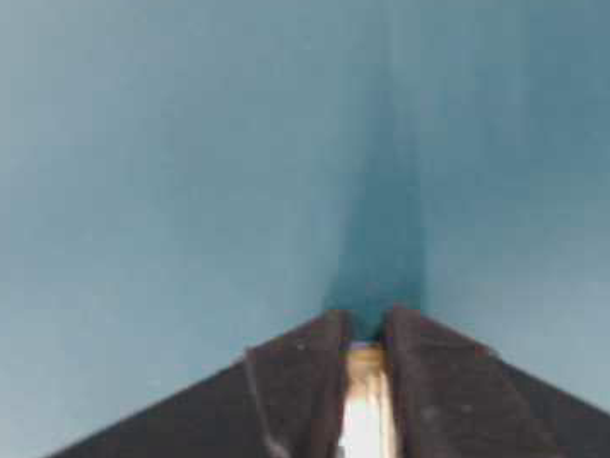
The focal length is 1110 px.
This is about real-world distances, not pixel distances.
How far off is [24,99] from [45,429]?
0.183 feet

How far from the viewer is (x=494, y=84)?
17.3 centimetres

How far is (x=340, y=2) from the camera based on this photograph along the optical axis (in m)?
0.171

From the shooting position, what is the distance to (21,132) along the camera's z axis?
17.6 centimetres

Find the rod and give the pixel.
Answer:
[368,448]

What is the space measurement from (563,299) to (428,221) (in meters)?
0.026

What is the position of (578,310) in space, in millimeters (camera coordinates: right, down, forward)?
(45, 13, 181)

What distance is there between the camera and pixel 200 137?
0.176 metres

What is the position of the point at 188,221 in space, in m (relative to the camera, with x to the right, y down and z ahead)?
(-0.019, -0.001, 0.180)

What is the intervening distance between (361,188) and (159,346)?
0.043 m

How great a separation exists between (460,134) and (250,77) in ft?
0.111

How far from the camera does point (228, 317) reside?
0.184 m

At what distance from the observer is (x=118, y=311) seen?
18.4 cm

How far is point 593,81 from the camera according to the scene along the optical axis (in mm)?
172

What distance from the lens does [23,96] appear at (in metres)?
0.175
